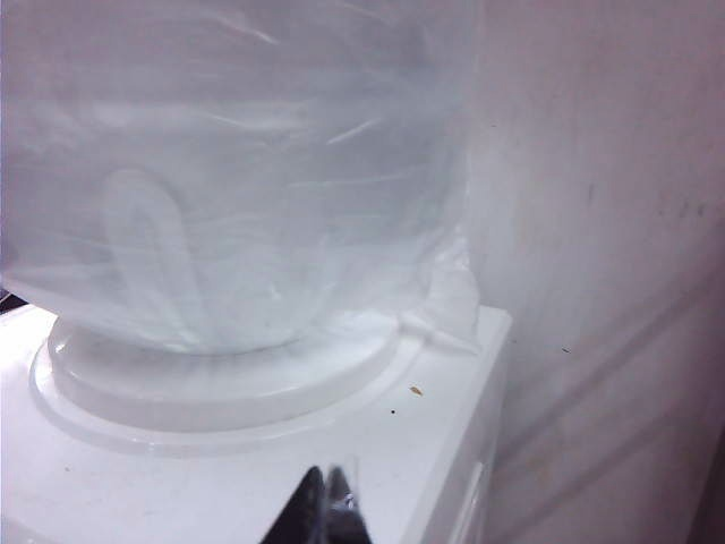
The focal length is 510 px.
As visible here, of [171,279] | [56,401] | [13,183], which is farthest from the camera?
[56,401]

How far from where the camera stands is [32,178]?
0.159 metres

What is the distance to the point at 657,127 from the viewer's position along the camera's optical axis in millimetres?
320

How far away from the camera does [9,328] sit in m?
0.313

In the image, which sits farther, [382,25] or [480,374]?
[480,374]

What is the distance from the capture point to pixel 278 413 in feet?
0.767

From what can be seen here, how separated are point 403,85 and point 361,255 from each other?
2.57 inches

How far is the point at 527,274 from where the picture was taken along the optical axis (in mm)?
384

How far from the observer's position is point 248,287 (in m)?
0.194

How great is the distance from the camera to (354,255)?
0.203m

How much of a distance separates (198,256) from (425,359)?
15.5 centimetres

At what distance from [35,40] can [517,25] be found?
288mm

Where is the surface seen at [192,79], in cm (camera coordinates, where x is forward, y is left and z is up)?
(15.1, 5.2, 5.6)

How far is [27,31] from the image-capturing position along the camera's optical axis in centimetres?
14.2

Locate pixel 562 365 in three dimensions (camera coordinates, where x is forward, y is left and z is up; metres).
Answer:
(0.394, -0.148, -0.073)

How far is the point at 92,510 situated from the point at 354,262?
0.134 m

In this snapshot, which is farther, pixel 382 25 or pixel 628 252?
pixel 628 252
